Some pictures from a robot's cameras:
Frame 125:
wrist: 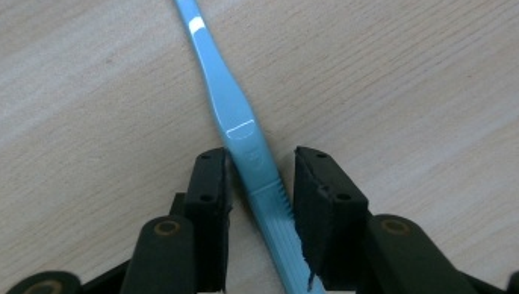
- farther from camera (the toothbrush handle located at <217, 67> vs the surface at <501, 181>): surface at <501, 181>
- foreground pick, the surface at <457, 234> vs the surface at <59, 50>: surface at <59, 50>
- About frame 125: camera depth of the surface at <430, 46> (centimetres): 11.7
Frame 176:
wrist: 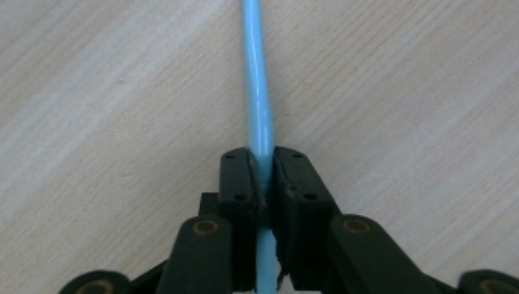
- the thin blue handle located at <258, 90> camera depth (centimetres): 10.5
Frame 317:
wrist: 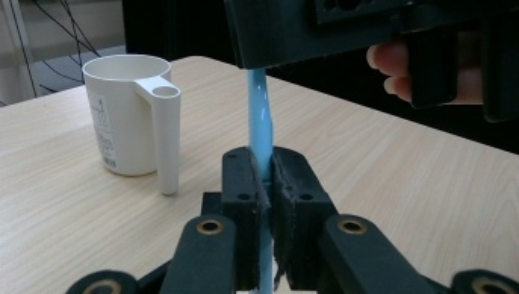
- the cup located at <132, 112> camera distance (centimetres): 26.7
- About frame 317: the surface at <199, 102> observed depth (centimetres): 47.0
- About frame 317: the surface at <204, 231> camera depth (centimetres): 7.0
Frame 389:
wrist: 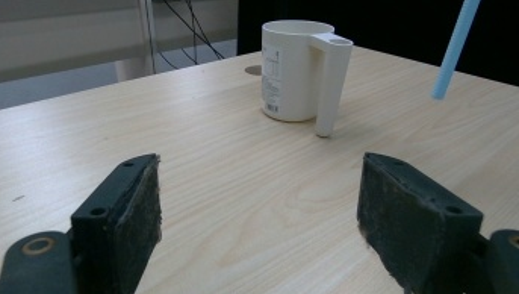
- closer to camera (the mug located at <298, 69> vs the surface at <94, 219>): surface at <94, 219>
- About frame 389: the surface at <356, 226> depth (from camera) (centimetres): 24.3
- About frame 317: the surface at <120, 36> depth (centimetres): 165.7
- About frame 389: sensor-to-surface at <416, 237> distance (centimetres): 7.7
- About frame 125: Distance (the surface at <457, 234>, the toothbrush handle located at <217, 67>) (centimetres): 10.8
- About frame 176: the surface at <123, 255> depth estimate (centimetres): 10.9
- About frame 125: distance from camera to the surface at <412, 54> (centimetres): 11.6
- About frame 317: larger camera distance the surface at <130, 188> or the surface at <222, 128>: surface at <222, 128>
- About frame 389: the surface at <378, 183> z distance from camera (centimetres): 9.2
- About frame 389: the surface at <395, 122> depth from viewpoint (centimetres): 39.0
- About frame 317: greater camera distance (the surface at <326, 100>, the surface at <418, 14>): surface at <326, 100>
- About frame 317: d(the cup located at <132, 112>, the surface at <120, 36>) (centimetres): 161.5
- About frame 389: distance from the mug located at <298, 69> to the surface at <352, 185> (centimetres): 13.0
